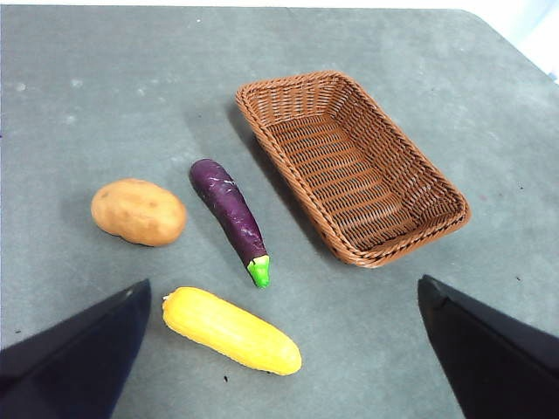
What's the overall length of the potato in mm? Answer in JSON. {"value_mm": 92}
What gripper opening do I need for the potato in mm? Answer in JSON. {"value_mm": 63}
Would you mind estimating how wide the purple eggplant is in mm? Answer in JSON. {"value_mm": 35}
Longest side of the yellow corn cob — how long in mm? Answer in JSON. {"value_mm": 135}
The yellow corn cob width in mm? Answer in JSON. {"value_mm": 40}
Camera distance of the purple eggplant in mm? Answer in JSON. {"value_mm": 443}
